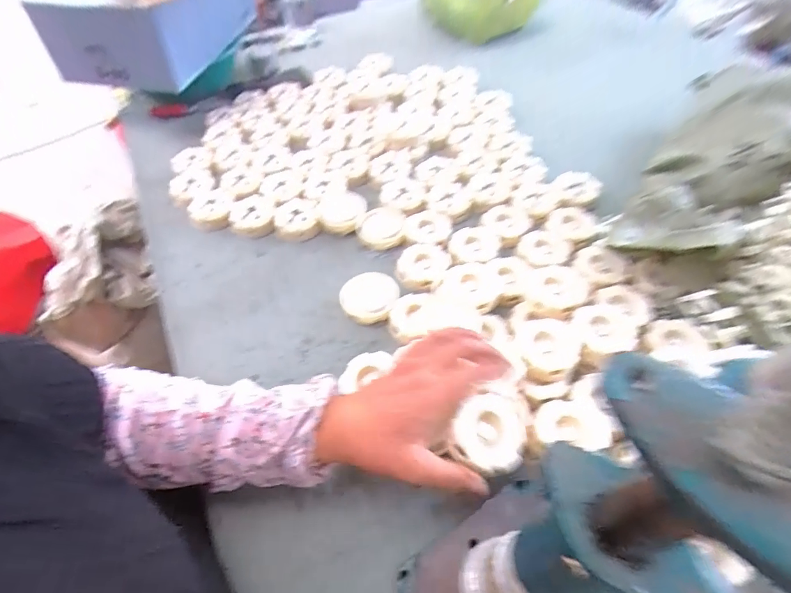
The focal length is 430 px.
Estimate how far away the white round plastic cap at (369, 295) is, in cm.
50.4
